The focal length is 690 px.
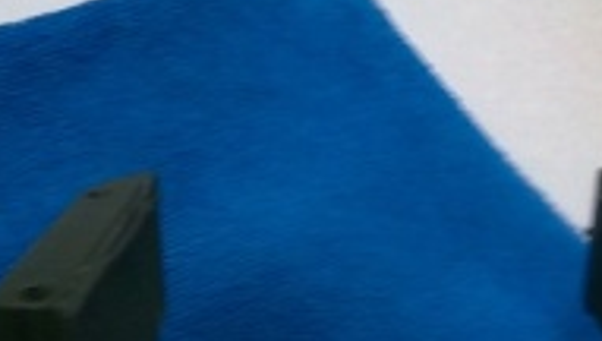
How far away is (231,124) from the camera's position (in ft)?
0.554

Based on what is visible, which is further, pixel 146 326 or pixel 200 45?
pixel 200 45

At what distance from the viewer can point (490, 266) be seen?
0.161 m

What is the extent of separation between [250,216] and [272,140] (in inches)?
0.88

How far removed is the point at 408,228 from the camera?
0.163m

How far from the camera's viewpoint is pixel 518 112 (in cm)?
20.2

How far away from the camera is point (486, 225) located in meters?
0.166

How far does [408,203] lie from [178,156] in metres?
0.056

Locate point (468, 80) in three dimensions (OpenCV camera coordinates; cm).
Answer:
(5.0, -2.7, 20.5)

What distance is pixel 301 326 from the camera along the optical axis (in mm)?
145

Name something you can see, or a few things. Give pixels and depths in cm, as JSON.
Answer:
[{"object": "blue towel", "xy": [266, 225], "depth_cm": 15.5}]

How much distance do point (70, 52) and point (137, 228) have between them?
0.097 meters

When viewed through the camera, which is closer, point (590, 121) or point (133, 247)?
point (133, 247)

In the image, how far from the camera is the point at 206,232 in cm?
15.2

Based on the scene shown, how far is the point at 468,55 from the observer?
21.1cm

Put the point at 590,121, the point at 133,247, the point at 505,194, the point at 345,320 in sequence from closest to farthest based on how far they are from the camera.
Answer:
1. the point at 133,247
2. the point at 345,320
3. the point at 505,194
4. the point at 590,121

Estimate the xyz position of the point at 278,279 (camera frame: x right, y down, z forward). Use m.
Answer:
(-0.005, 0.024, 0.149)

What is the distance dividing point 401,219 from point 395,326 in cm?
2.7
